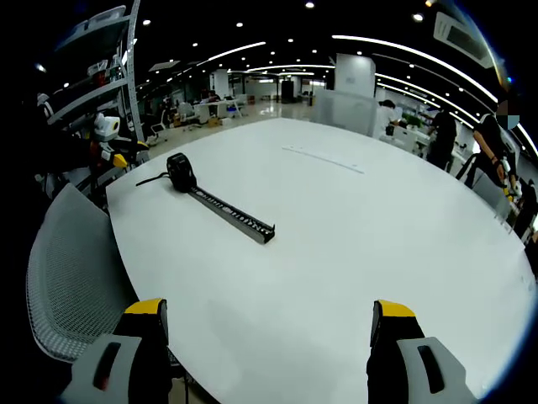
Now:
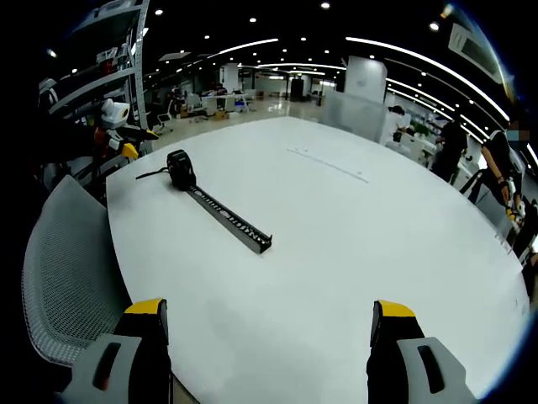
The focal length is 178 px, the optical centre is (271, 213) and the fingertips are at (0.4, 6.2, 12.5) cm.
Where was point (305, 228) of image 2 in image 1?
[306, 218]
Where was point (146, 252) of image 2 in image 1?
[151, 251]
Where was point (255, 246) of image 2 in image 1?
[259, 236]
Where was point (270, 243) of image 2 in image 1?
[273, 233]
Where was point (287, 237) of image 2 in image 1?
[289, 229]
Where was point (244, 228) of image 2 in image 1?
[247, 221]
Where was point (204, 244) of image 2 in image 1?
[209, 239]
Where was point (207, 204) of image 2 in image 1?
[209, 203]
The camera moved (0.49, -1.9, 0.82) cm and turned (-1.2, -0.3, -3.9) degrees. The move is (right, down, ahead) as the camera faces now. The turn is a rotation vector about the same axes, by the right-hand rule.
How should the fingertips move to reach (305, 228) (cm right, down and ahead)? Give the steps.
Same point in image 1: (306, 218)
Lens distortion: small
Without the rotation = (306, 218) rotated by (1.2, 0.3, 3.9) degrees = (307, 217)
Parallax in y = 217 − 228 = -11 px
Pixels from centre = 217 − 213 = 4 px
Depth = (focal length × move down − pixels from centre × move ahead) / parallax = (178 × (-1.9) − 4 × 0.82) / (-11) = (-338.2 − 3.28) / (-11) = -341.48 / (-11) = 31.0 cm
Right of the camera = (x − centre x) × depth / focal length = (305 − 271) × 31.0 / 178 = 5.9 cm
Down from the camera = (y − centre y) × depth / focal length = (228 − 213) × 31.0 / 178 = 2.6 cm
From the fingertips = (right, down, depth) − fingertips = (5.9, 2.6, 31.0) − (0.4, 6.2, 12.5) = (5.5, -3.6, 18.5) cm
Is that point where the fingertips would close? no
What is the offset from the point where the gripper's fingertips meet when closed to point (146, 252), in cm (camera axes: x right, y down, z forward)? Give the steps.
Same point in image 1: (151, 251)
Lens distortion: too large to triangulate
Depth ≈ 23.6 cm
Right of the camera ≈ -20.5 cm
Down from the camera ≈ 6.2 cm
From the fingertips = (right, down, depth) − fingertips = (-20.5, 6.2, 23.6) − (0.4, 6.2, 12.5) = (-20.9, 0.0, 11.1) cm
Is that point where the fingertips would close? no
